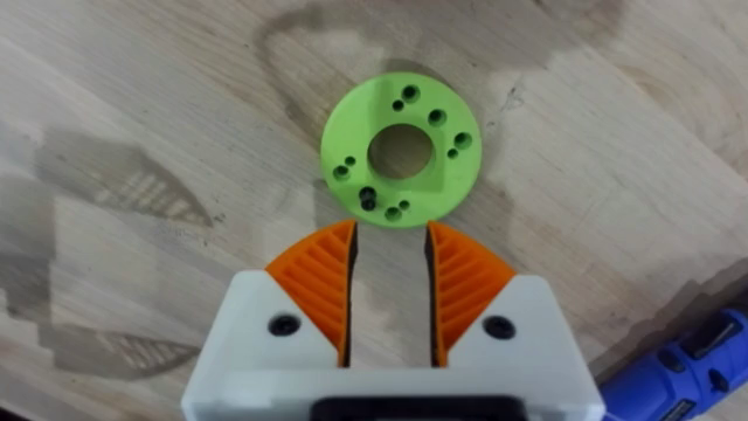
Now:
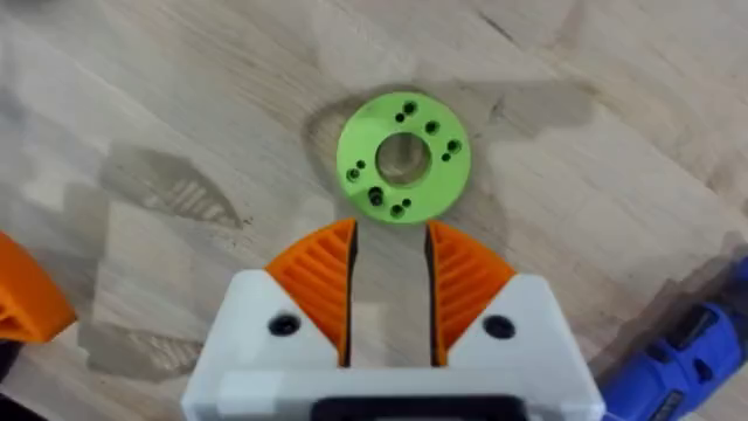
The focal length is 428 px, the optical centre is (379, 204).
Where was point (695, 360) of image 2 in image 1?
[711, 371]
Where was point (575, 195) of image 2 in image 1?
[598, 192]
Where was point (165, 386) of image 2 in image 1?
[141, 384]
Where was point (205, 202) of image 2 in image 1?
[167, 198]
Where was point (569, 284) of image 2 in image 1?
[581, 285]
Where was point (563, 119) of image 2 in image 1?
[594, 105]
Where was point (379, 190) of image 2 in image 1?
[371, 190]
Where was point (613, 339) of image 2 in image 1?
[621, 339]
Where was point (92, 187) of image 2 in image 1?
[30, 180]
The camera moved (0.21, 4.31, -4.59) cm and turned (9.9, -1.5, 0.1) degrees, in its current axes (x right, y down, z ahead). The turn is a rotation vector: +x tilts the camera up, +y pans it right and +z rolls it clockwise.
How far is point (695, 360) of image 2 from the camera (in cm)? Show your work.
In image 1: (711, 371)
Lens distortion: small
Without the rotation = (711, 371) rotated by (-9.9, 1.5, -0.1) degrees = (761, 468)
Disparity in y = 468 - 360 = 108 px
Pixels from centre = 468 - 204 = 264 px
Depth = (focal length × move down - pixels from centre × move ahead) / disparity = (428 × 4.31 - 264 × (-4.59)) / 108 = (1844.68 - (-1211.76)) / 108 = 3056.44 / 108 = 28.3 cm
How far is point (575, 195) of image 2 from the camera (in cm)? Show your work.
In image 1: (598, 192)
Lens distortion: small
Without the rotation = (598, 192) rotated by (-9.9, 1.5, -0.1) degrees = (615, 266)
Disparity in y = 266 - 195 = 71 px
Pixels from centre = 266 - 204 = 62 px
Depth = (focal length × move down - pixels from centre × move ahead) / disparity = (428 × 4.31 - 62 × (-4.59)) / 71 = (1844.68 - (-284.58)) / 71 = 2129.26 / 71 = 30.0 cm
